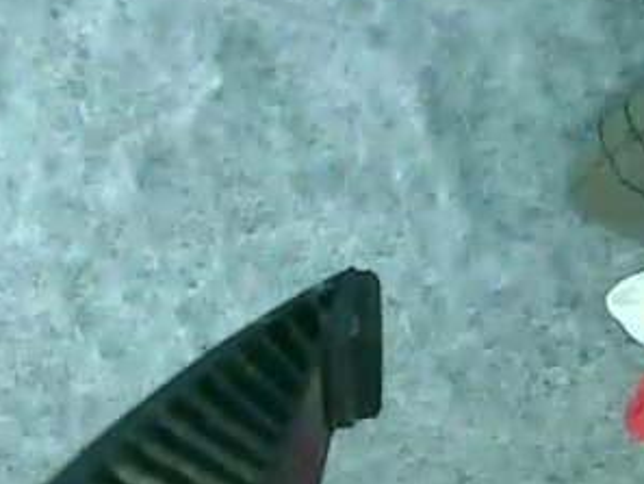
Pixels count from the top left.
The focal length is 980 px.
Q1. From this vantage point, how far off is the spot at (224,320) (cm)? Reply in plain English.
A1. Relative to the camera, the spot at (224,320) sits at a depth of 20.3 centimetres.

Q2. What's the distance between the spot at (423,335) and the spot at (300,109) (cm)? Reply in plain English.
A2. The direct distance between the spot at (423,335) and the spot at (300,109) works out to 5.3 centimetres.

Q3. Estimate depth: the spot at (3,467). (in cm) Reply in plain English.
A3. Relative to the camera, the spot at (3,467) sits at a depth of 23.0 centimetres.

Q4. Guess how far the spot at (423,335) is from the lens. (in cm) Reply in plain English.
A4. Measured from the camera, the spot at (423,335) is 19.8 centimetres away.

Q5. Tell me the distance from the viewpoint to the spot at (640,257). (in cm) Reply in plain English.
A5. The depth at the spot at (640,257) is 18.2 centimetres.

